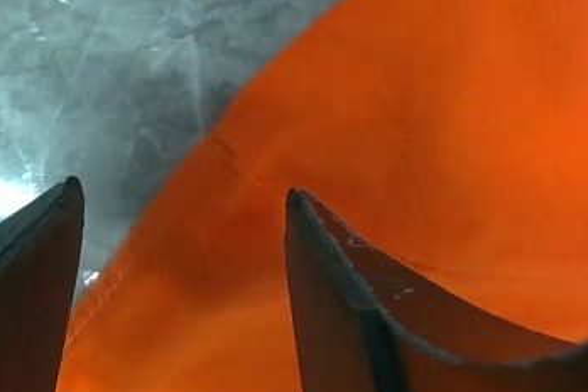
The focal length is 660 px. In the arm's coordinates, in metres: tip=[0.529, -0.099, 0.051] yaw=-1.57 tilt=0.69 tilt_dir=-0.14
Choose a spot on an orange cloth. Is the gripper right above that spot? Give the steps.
Orange cloth: at (521, 110)
Spot straight below the gripper: (174, 163)
Offset right in the image ≈ 0.094 m
Offset up in the image ≈ 0.015 m
Image right, in the arm's axes = (cos(yaw), sin(yaw)) = (cos(-1.57), sin(-1.57)) = (0.001, -1.000)
Image up, in the arm's axes = (-sin(yaw), cos(yaw)) = (1.000, 0.001)
Move = offset right × image right + offset up × image up = 0.094 × (0.001, -1.000) + 0.015 × (1.000, 0.001) = (0.015, -0.094) m
Target = tip + move = (0.529, -0.099) + (0.015, -0.094) = (0.544, -0.193) m
Distance to move = √(0.015² + (-0.094)²) = 0.095 m
Lined up (within 0.02 m)? 0.095 ≥ 0.02, so no
